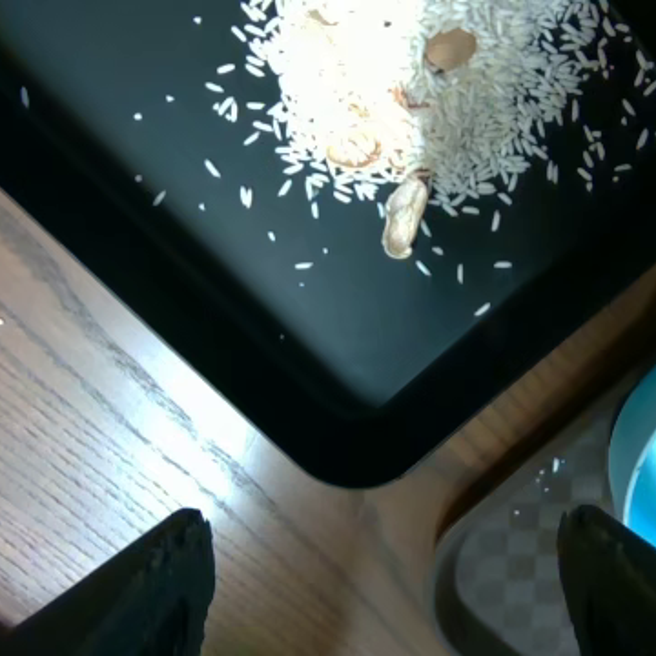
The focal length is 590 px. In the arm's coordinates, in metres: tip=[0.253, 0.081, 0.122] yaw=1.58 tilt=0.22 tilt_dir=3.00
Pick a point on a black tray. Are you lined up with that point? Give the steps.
Black tray: at (354, 358)
Where the gripper would land: (368, 335)
Gap right in the picture ≈ -0.005 m
Gap up in the picture ≈ -0.009 m
Picture right, in the arm's axes = (cos(yaw), sin(yaw)) = (cos(1.58), sin(1.58)) = (-0.009, 1.000)
Picture up, in the arm's axes = (-sin(yaw), cos(yaw)) = (-1.000, -0.009)
Move = gap right × picture right + gap up × picture up = -0.005 × (-0.009, 1.000) + (-0.009) × (-1.000, -0.009) = (0.009, -0.005) m
Target = tip + move = (0.253, 0.081) + (0.009, -0.005) = (0.262, 0.076) m
Distance to move = √(0.009² + (-0.005)²) = 0.010 m
Lined up (within 0.02 m)? 0.010 < 0.02, so yes
